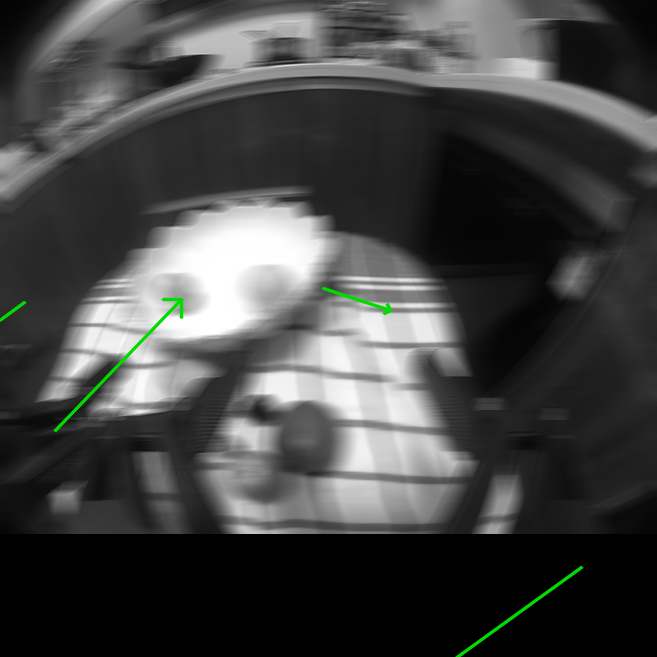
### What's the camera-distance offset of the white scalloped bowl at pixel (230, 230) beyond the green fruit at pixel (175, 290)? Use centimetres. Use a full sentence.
The extra depth of the white scalloped bowl at pixel (230, 230) over the green fruit at pixel (175, 290) is 12.1 cm.

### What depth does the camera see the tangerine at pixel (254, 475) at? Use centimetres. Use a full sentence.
The z-distance from the camera to the tangerine at pixel (254, 475) is 14.0 cm.

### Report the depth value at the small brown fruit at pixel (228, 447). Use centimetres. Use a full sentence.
The estimated depth of the small brown fruit at pixel (228, 447) from the camera is 17.1 cm.

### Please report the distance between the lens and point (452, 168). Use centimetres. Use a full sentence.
Looking through the camera, point (452, 168) is about 56.6 cm away.

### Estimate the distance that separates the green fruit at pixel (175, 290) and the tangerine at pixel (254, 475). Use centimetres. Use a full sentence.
The vector from the green fruit at pixel (175, 290) to the tangerine at pixel (254, 475) has a length of 23.2 cm.

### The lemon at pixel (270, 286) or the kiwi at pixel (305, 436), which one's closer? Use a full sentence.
Between the kiwi at pixel (305, 436) and the lemon at pixel (270, 286), the one that comes first in depth is the kiwi.

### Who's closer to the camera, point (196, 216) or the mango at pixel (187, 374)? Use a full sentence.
Between the mango at pixel (187, 374) and point (196, 216), the nearer to the camera turns out to be the mango at pixel (187, 374).

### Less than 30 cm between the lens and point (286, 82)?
no

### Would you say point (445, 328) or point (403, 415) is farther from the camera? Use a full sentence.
Of point (445, 328) and point (403, 415), the one sitting further away is point (445, 328).

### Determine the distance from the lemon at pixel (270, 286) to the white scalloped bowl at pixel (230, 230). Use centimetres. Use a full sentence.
The 3D distance between the lemon at pixel (270, 286) and the white scalloped bowl at pixel (230, 230) comes to 18.8 cm.

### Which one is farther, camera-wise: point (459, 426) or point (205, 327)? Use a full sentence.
Between point (459, 426) and point (205, 327), the greater distance from the camera belongs to point (205, 327).

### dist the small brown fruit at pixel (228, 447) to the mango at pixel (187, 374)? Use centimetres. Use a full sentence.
The 3D distance between the small brown fruit at pixel (228, 447) and the mango at pixel (187, 374) comes to 7.9 cm.

